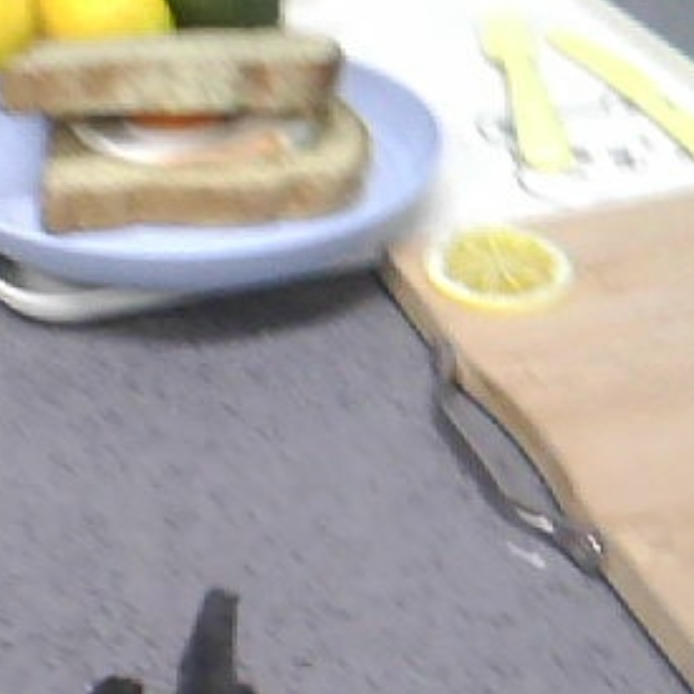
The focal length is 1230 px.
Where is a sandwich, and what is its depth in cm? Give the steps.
Pixel: (198, 127)
Edge pixels: (50, 140), (356, 115)
Apparent span = sqrt((356 - 50)**2 + (140 - 115)**2) = 307 px
Real span ~ 13.7 cm
Distance = focal length * real span / apparent span = 1230 * 13.7 / 307 = 54.9 cm
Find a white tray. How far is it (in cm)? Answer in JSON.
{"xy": [399, 16], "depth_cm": 71.3}
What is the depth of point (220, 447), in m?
0.442
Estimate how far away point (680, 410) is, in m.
0.428
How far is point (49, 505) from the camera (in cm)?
42.1
